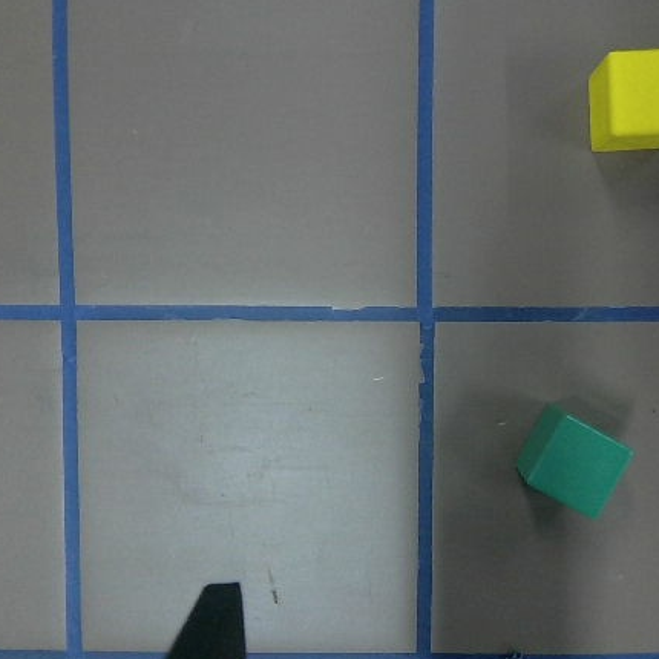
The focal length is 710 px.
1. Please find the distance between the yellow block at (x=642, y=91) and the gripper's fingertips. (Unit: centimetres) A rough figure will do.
35 centimetres
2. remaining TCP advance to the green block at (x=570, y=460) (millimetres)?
265 millimetres
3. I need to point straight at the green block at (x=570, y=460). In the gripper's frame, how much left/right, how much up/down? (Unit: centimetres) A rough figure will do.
9 centimetres right; 5 centimetres down
